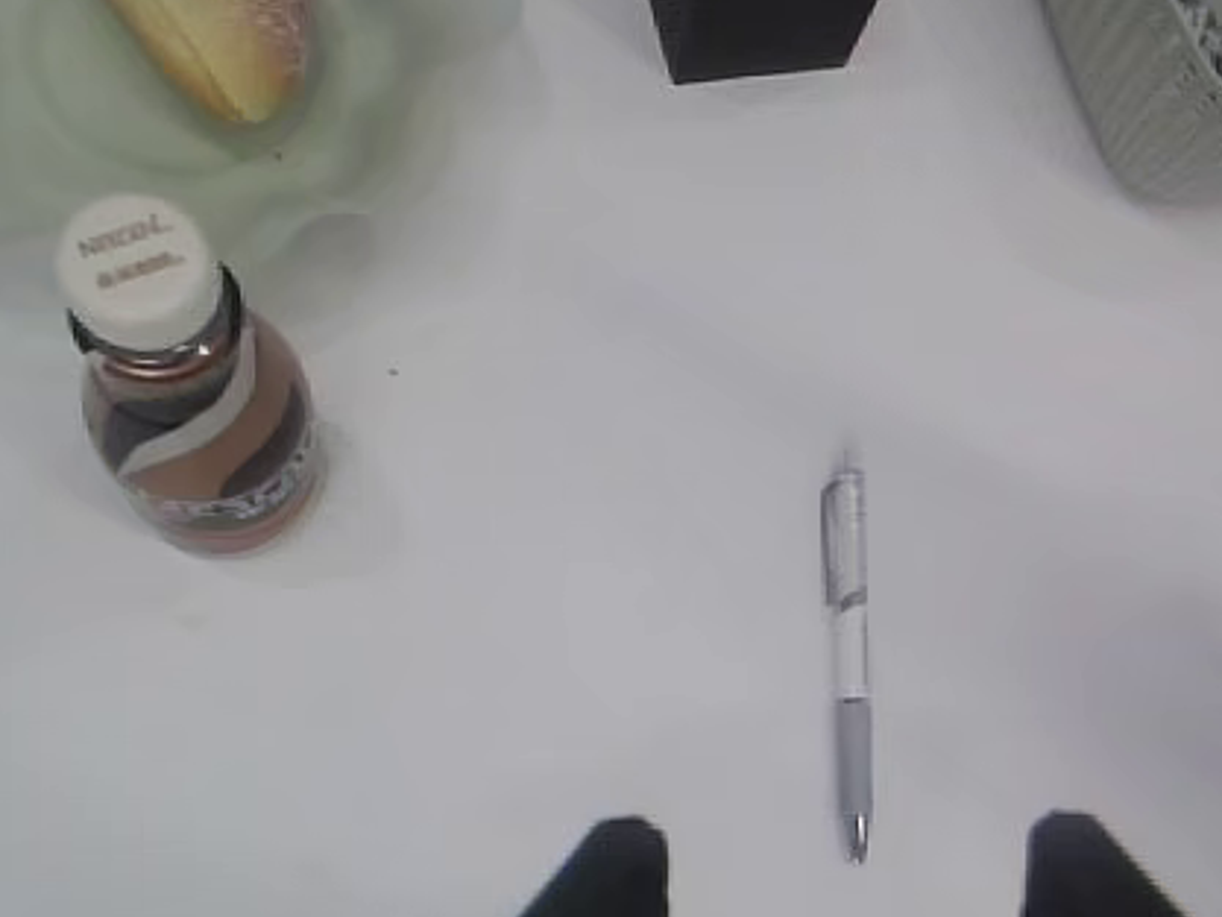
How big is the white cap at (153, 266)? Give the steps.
True size ~ 3.1 cm
Edges: (71, 307), (204, 241)
Size in the image = sqrt((204 - 71)**2 + (307 - 241)**2) = 148 px
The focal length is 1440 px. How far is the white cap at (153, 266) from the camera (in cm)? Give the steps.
Depth = focal length * true size / size in the image = 1440 * 3.1 / 148 = 30.2 cm
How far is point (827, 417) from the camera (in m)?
0.530
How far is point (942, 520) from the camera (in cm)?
53.1
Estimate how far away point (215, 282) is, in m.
0.327
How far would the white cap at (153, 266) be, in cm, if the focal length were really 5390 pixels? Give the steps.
Depth = focal length * true size / size in the image = 5390 * 3.1 / 148 = 112.9 cm
